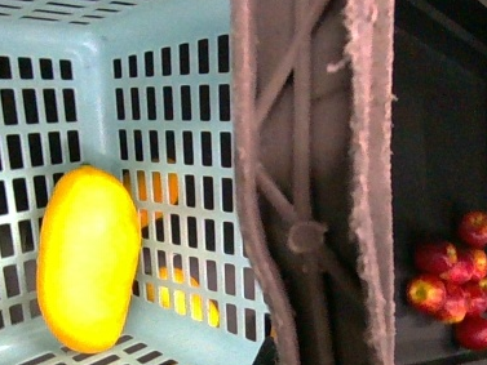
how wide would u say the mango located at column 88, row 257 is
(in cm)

5.8 cm

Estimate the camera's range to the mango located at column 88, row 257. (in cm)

30.0 cm

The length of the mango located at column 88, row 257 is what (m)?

0.108 m

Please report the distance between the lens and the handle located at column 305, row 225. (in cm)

6.9 cm

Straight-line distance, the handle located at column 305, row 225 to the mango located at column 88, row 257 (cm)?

25.5 cm

